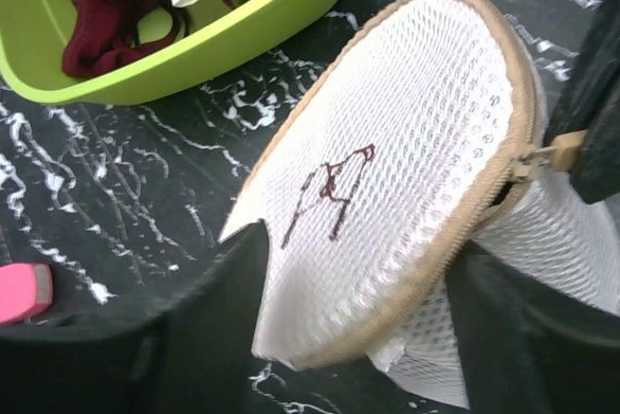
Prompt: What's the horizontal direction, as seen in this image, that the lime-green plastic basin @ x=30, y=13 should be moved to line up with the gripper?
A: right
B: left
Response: A

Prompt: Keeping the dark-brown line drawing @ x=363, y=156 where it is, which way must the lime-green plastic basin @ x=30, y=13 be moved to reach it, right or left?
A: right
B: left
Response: A

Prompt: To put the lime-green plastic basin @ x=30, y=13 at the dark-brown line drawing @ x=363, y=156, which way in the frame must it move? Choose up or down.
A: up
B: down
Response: B

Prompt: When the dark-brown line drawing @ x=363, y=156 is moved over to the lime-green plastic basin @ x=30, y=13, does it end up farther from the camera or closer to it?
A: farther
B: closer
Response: A

